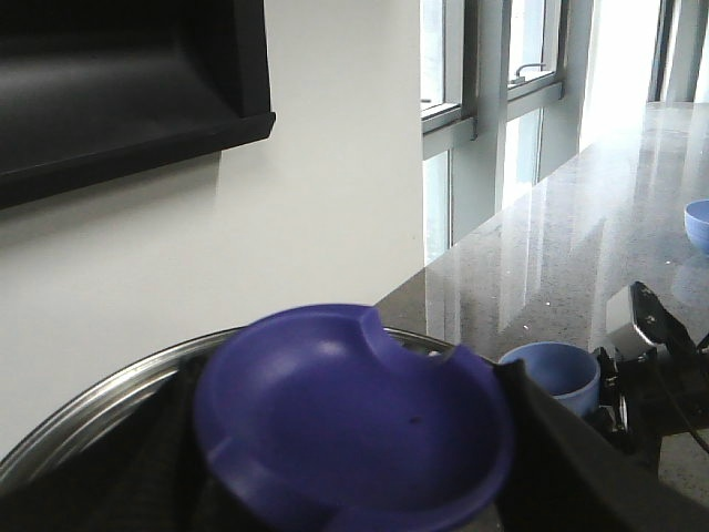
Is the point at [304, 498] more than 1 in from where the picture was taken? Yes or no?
yes
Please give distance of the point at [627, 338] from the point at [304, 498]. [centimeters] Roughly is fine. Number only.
38
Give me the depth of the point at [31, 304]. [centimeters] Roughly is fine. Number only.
43
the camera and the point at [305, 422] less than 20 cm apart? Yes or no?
yes
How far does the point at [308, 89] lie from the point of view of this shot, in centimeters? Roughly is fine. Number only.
62
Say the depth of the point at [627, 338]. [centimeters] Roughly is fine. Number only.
40
